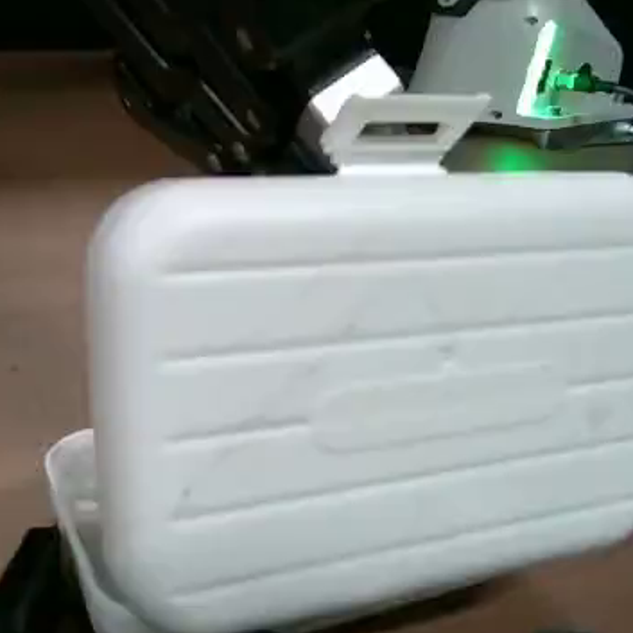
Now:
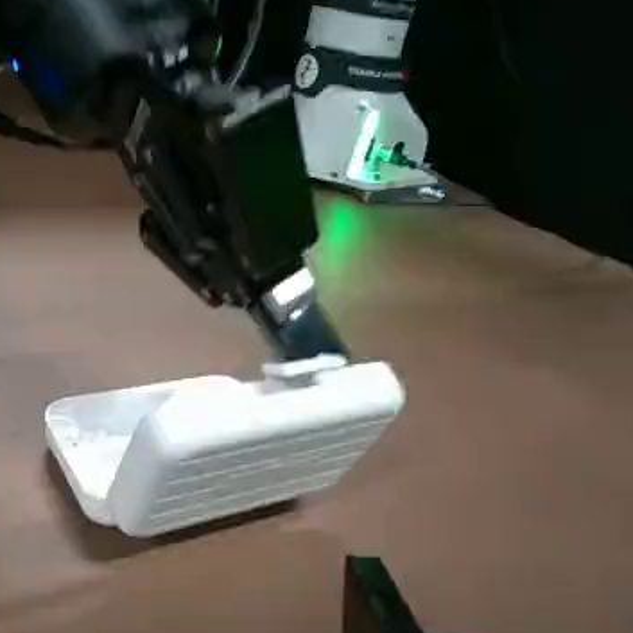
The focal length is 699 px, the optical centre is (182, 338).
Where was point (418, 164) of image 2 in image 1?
[612, 87]
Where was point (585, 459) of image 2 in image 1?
out of view
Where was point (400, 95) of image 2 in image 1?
[582, 1]
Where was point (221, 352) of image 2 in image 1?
hidden
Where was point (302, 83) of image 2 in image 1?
[446, 0]
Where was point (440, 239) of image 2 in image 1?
out of view
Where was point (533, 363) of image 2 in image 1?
out of view
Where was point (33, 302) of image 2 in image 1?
[80, 284]
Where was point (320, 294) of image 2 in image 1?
hidden
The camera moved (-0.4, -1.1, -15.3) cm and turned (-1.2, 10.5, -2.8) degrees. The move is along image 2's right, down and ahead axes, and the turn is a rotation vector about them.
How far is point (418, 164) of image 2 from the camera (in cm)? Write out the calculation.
In image 1: (612, 87)
Lens distortion: small
Corrected for the turn = (612, 87) rotated by (1.2, -10.5, 2.8) degrees = (465, 110)
Disparity in y = 110 − 164 = -54 px
Pixels from centre = 110 − 338 = -228 px
Depth = (focal length × move down − pixels from centre × move ahead) / disparity = (699 × (-1.1) − (-228) × (-15.3)) / (-54) = (-768.9 − 3488.4) / (-54) = -4257.3 / (-54) = 78.8 cm
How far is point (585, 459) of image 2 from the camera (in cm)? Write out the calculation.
In image 1: out of view, so can't triangulate
Depth ≈ 39.3 cm
